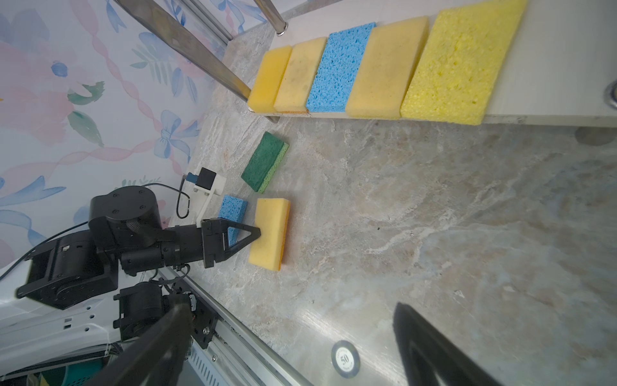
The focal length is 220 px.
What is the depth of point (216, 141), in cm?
64.1
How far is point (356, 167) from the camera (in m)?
0.356
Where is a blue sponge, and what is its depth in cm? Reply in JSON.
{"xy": [344, 51], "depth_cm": 32.4}
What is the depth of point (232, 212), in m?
0.496
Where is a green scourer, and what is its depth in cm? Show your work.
Position in the image: (258, 173)
Opposite edges: (250, 187), (277, 138)
Apparent span = sqrt((277 - 250)^2 + (187 - 138)^2) = 56 px
Physical span: about 11.4 cm
Depth = focal length * physical span / apparent span = 220 * 11.4 / 56 = 44.8 cm
